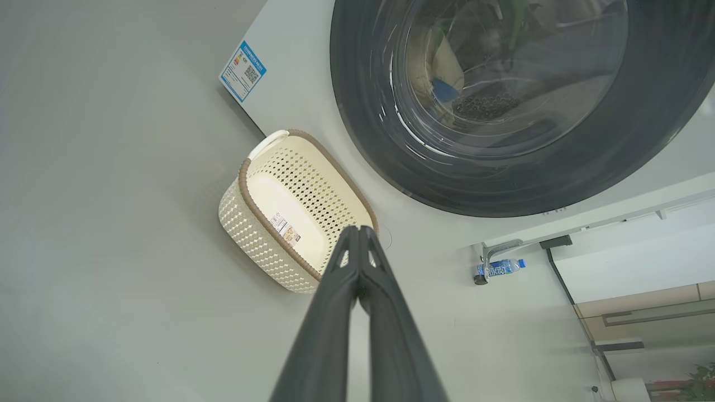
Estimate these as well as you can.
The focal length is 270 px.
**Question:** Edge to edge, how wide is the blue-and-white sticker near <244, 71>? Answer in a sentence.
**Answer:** The width across the blue-and-white sticker near <244, 71> works out to 73 mm.

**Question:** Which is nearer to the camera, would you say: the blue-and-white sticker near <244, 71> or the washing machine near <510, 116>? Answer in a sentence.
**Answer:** Looking at the blue-and-white sticker near <244, 71> and the washing machine near <510, 116>, what sits nearer the lens is the washing machine.

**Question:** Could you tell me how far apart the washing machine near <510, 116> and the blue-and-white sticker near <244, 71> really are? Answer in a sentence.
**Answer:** The straight-line distance between the washing machine near <510, 116> and the blue-and-white sticker near <244, 71> is 506 mm.

